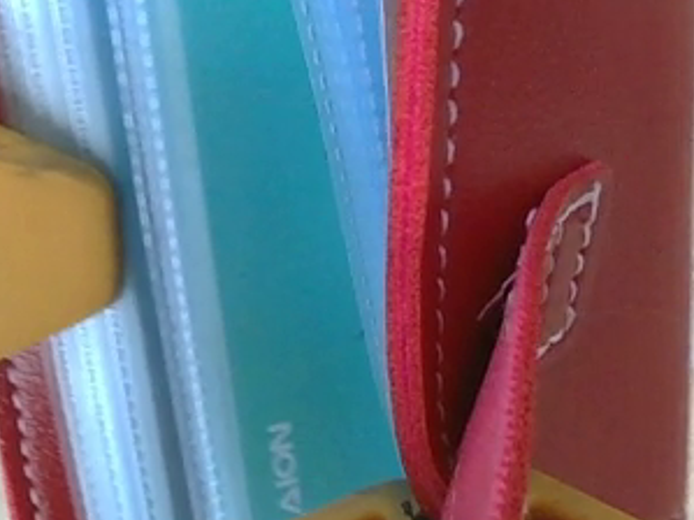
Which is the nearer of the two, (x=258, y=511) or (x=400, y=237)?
(x=400, y=237)

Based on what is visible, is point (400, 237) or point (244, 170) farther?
point (244, 170)

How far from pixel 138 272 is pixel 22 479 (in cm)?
3.5

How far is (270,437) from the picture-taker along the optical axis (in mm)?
109

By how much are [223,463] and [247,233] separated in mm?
28

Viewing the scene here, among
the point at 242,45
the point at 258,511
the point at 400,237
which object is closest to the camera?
the point at 400,237

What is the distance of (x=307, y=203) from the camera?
97 millimetres

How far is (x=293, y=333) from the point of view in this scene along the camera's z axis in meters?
0.105

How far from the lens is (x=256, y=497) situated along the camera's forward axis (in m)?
0.111

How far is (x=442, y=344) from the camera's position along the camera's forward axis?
7.5 cm

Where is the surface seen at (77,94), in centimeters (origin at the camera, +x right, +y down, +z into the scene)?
(-2.8, -1.8, 9.9)

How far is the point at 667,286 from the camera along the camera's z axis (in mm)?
110

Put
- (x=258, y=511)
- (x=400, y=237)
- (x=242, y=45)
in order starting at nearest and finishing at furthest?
(x=400, y=237) < (x=242, y=45) < (x=258, y=511)

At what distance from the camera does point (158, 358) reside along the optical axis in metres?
0.109

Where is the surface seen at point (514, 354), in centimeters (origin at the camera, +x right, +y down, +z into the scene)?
(1.3, 0.7, 7.0)

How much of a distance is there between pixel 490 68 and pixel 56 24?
0.048 metres

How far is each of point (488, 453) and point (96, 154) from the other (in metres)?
0.057

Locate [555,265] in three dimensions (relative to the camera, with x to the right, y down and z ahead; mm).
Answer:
(20, 1, 86)

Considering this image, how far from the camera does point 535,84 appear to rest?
0.257ft

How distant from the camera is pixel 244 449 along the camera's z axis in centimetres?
10.9

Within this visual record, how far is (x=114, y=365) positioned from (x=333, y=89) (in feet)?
0.142

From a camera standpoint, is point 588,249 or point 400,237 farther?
point 588,249
